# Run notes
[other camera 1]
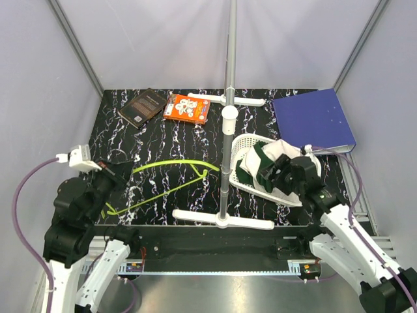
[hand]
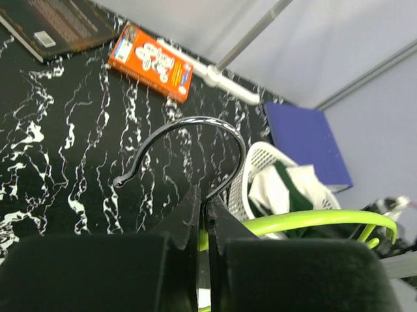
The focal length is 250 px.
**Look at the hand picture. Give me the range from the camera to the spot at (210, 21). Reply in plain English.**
The spot at (210, 21) sits about 70.7 centimeters away.

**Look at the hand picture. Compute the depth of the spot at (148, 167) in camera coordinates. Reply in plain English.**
It's roughly 51.5 centimeters from the lens.

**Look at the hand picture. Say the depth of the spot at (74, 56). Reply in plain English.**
Close to 52.8 centimeters.

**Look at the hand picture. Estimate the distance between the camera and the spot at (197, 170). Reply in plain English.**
It's 58.9 centimeters away.

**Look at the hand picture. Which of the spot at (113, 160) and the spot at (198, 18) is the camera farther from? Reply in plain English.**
The spot at (198, 18).

